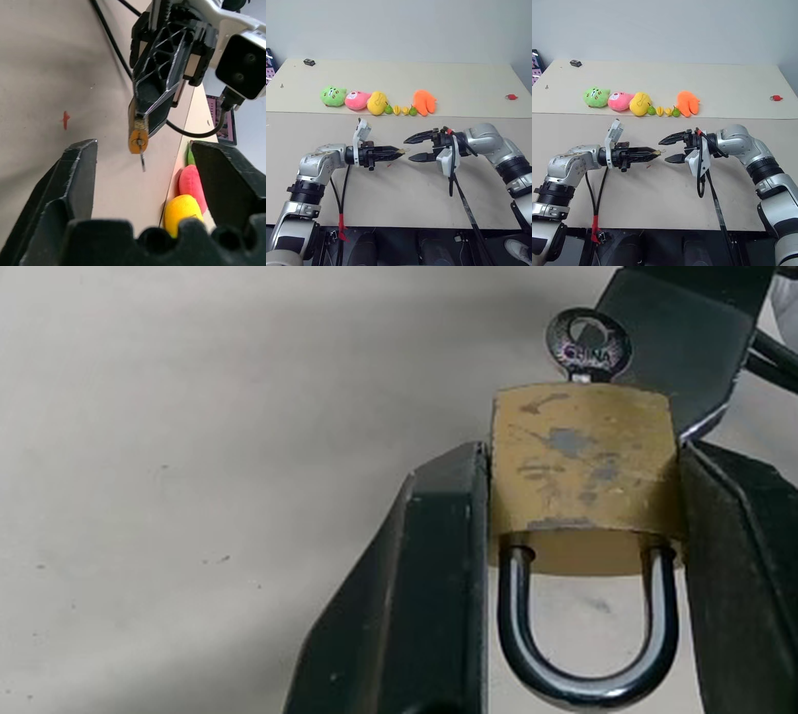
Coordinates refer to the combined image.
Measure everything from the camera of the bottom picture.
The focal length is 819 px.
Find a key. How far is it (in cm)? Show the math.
Location: (589, 345)
Endpoints: (546, 345), (630, 345)
Size in the image = 630 − 546 = 84 px
Physical size ≈ 1.2 cm
Depth = focal length × physical size ÷ size in the image = 819 × 1.2 ÷ 84 = 11.7 cm
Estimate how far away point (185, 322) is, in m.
0.21
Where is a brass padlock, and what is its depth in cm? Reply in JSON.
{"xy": [585, 466], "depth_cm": 9.6}
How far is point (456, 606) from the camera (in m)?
0.07
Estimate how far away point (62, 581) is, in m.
0.14
